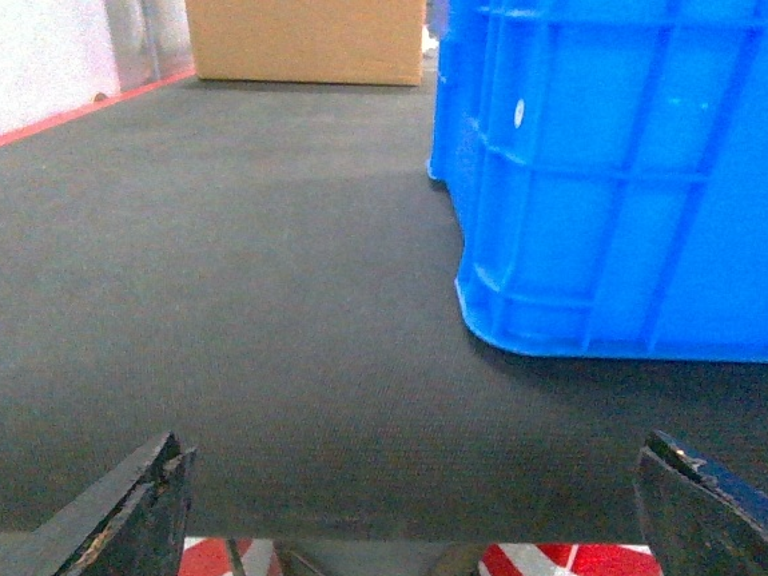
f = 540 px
Compared with the jaws, the box at pixel (x=623, y=201) is off to the right.
Along the tool axis, the box at pixel (x=623, y=201) sits beyond the tool tip by 132 mm.
The up/down move of the end effector in its own frame that lines it up with the box at pixel (x=623, y=201) is 8 mm up.
